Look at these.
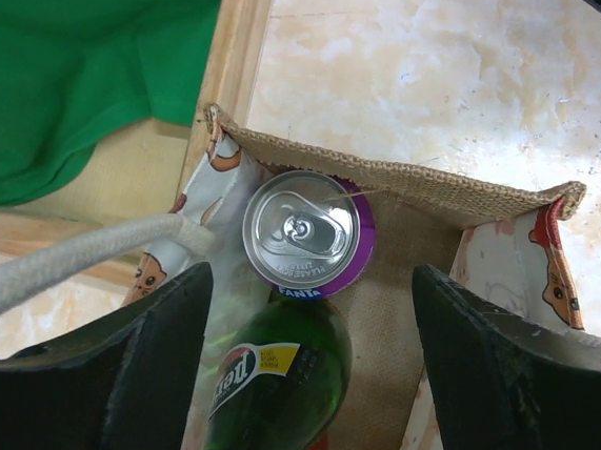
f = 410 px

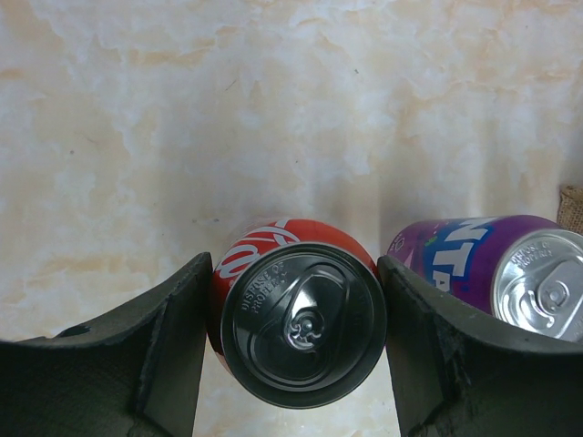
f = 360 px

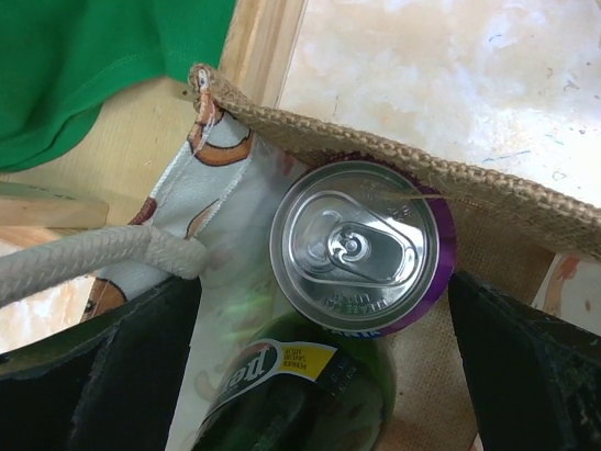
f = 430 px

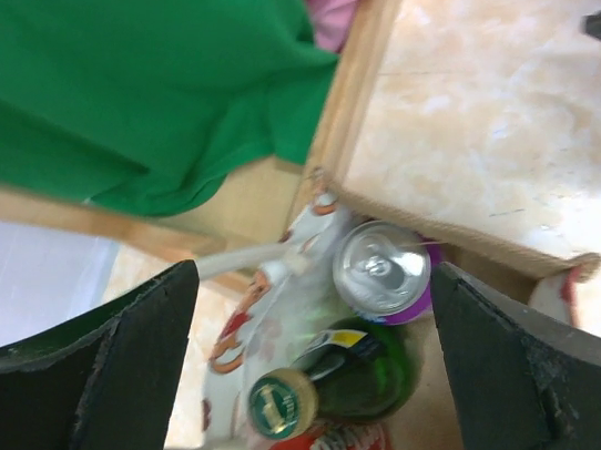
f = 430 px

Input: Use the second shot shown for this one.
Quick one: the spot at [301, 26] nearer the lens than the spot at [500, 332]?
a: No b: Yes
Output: a
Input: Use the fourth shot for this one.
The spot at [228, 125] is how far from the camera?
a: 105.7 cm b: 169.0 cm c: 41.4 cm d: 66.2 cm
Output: c
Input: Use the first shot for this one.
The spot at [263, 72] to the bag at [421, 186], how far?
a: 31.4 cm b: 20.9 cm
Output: b
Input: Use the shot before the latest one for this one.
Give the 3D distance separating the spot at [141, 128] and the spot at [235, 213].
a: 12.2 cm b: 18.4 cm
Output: b
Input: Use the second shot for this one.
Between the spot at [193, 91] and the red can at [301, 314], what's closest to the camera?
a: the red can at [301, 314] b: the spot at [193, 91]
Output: a
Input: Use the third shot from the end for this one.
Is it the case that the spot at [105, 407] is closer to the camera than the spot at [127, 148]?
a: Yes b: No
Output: a
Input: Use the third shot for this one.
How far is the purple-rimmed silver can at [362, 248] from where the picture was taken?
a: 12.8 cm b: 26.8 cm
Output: a
